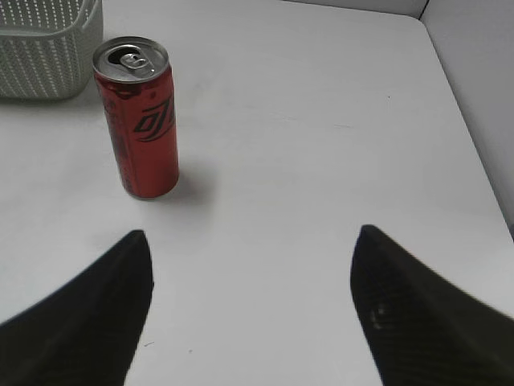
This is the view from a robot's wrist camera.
Quick one: lateral offset from the jaws to the can at (131, 64)? 8.4 cm left.
Does the basket at (50, 38) lie on the left-hand or right-hand side of the gripper? Left.
on the wrist cam picture how far up or down is the can at (131, 64) from where the fingers aim 3.0 cm up.
Please estimate how far the can at (131, 64) lies ahead of the gripper tips along its pointing axis. 19.1 cm.
Project the fingertip-to-basket at (50, 38) vector onto the approach axis: how long is it? 29.3 cm.
